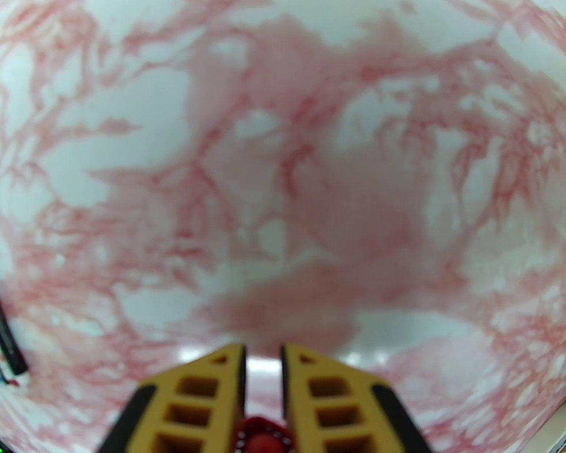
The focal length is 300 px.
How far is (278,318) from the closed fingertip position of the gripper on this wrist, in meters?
0.02

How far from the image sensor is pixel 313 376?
0.07 metres

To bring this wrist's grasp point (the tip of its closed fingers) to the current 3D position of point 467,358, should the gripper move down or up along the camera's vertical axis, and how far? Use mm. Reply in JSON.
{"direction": "down", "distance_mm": 22}

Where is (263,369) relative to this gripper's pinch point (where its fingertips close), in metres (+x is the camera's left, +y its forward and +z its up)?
(0.003, 0.021, -0.016)

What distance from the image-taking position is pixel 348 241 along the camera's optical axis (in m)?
0.11

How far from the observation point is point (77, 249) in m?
0.12

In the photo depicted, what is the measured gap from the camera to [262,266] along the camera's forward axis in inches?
4.27

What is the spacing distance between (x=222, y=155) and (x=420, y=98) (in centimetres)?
8.3

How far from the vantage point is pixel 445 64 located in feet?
0.32

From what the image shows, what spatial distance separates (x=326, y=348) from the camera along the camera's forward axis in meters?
0.11

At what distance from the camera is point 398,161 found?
0.336 feet

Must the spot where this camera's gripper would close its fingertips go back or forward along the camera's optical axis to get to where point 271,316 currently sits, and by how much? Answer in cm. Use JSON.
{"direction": "forward", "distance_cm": 1.9}

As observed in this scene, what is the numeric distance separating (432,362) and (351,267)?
0.07 m

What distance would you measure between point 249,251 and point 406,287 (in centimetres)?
6.4

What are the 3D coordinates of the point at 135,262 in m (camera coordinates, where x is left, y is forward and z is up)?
(0.054, 0.113, -0.020)

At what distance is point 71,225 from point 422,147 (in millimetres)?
156

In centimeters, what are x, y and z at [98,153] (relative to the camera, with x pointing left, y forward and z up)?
(7.3, 11.2, 2.6)

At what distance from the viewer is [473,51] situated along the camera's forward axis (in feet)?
0.31

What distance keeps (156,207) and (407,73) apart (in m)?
0.12

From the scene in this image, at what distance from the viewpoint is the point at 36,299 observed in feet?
0.39

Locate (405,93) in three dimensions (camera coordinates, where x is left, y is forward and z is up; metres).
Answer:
(-0.056, 0.101, 0.048)

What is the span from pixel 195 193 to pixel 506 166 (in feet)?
0.45
